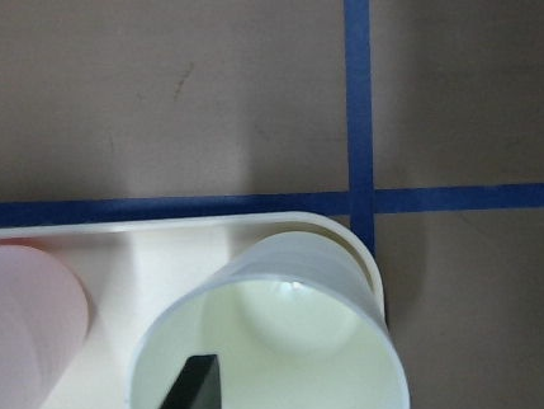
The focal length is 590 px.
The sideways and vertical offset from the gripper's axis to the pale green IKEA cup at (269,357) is 0.050 m to the left and 0.035 m down.
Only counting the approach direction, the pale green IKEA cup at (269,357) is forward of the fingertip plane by 0.079 m.
